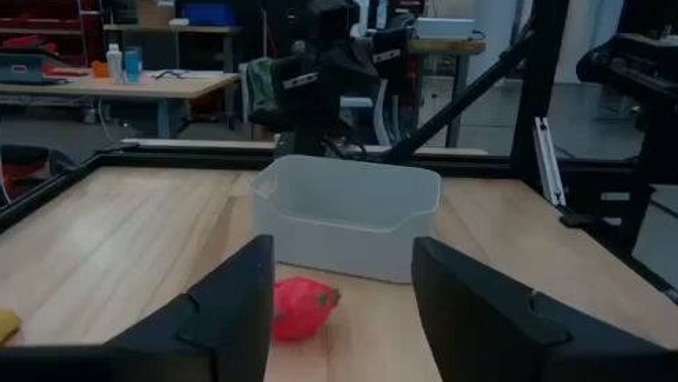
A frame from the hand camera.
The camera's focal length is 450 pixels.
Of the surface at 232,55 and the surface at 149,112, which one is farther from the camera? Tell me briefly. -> The surface at 232,55 lies farther out.
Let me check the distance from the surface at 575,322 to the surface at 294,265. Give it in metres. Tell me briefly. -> Estimated: 0.41 metres.
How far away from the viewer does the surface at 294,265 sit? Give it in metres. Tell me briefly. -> Roughly 0.46 metres from the viewpoint.
